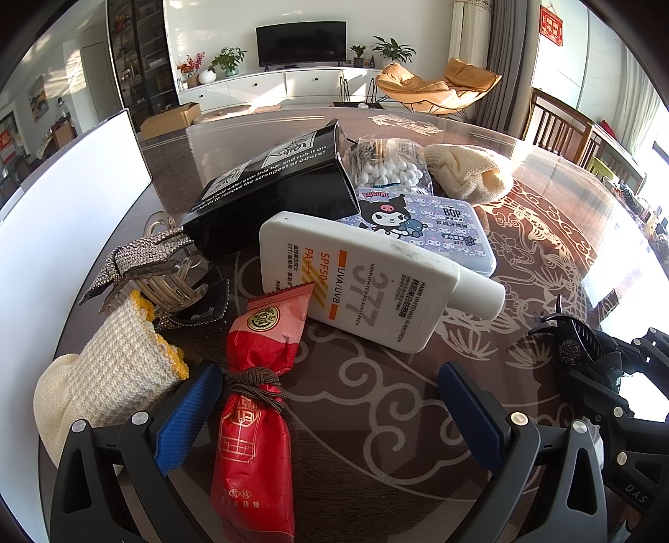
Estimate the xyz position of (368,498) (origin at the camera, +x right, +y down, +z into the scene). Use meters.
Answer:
(0.017, 0.084, 0.077)

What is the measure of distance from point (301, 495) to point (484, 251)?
0.143 meters

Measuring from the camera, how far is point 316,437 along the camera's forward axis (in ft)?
0.307

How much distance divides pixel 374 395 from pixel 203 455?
83mm

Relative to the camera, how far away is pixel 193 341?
0.124m

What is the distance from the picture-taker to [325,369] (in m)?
0.111

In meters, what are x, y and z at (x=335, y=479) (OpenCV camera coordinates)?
(0.004, 0.076, 0.083)

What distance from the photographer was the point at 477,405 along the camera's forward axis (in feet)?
0.240

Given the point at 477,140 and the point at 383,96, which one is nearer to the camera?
the point at 477,140

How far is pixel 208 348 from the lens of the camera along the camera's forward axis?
12.2 centimetres

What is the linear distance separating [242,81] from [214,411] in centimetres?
276.8

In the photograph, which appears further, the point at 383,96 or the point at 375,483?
the point at 383,96

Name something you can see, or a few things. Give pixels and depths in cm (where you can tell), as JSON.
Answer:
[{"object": "cream knitted pouch", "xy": [96, 389]}, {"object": "cream knitted hat", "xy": [464, 171]}, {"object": "red sweet packet", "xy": [255, 418], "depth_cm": 8.2}, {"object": "white container wall", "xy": [75, 201]}, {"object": "round patterned desk", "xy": [376, 418], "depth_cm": 9.7}, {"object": "black carton", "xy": [276, 184]}]

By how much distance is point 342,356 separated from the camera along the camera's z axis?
0.378ft

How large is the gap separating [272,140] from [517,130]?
2.567 metres

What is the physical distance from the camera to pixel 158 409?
0.069 metres

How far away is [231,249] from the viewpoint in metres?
0.144

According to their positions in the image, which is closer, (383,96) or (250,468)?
(250,468)
